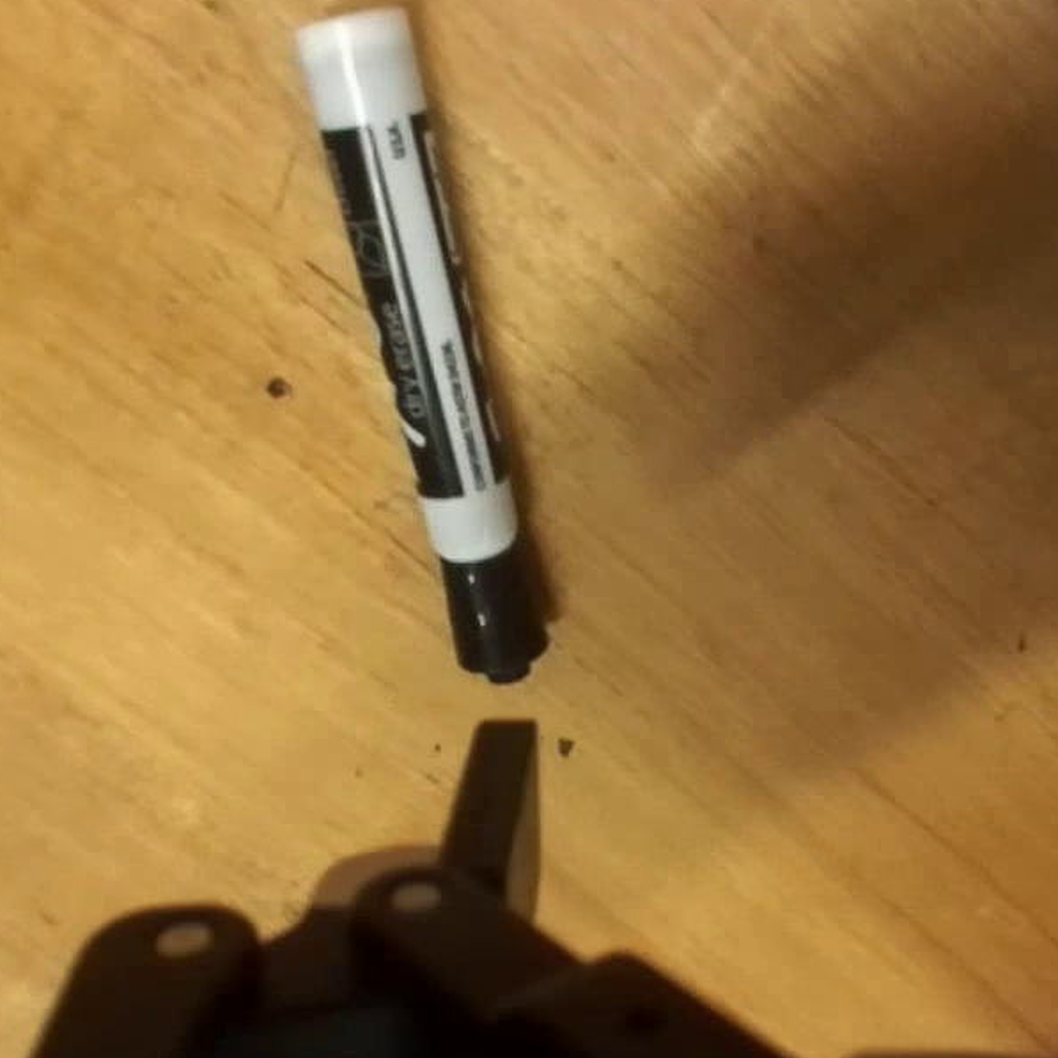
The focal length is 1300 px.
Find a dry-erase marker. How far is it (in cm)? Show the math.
Position in the image: (420, 298)
Endpoints: (382, 360), (480, 335)
Span in pixels = √((480 - 382)² + (360 - 335)²) = 101 px
Physical span ≈ 1.7 cm
Depth = focal length × physical span / span in pixels = 1300 × 1.7 / 101 = 21.9 cm
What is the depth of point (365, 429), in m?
0.247
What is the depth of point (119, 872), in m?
0.309
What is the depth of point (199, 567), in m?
0.267
